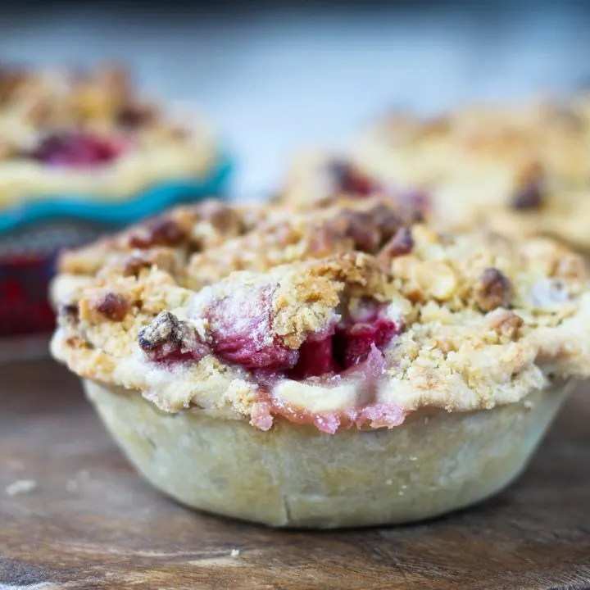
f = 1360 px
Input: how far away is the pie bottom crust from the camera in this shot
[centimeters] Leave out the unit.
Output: 31.1
